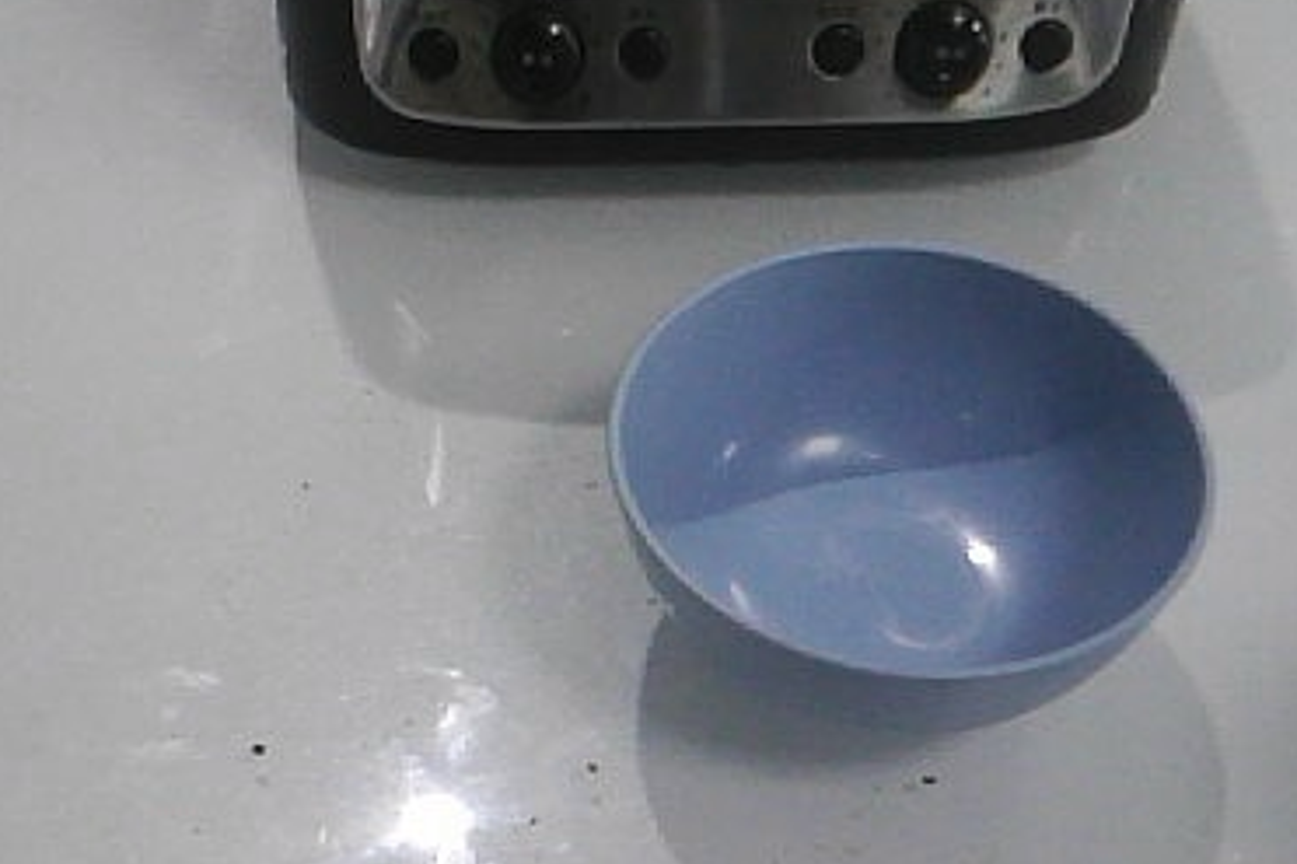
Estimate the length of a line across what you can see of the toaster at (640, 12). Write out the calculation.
Real size ≈ 25.6 cm
Edge pixels: (281, 12), (1176, 12)
Size in the image = 1176 - 281 = 895 px
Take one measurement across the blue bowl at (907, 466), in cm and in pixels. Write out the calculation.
Real size ≈ 13.4 cm
Edge pixels: (620, 395), (1198, 546)
Size in the image = √((1198 - 620)² + (546 - 395)²) = 597 px
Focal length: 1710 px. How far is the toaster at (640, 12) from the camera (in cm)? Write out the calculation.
Depth = focal length · real size / size in the image = 1710 · 25.6 / 895 = 48.9 cm
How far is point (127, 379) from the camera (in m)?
0.479
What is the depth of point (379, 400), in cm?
47.4
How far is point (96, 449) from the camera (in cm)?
46.2
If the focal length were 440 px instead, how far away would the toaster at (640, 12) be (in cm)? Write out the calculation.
Depth = focal length · real size / size in the image = 440 · 25.6 / 895 = 12.6 cm
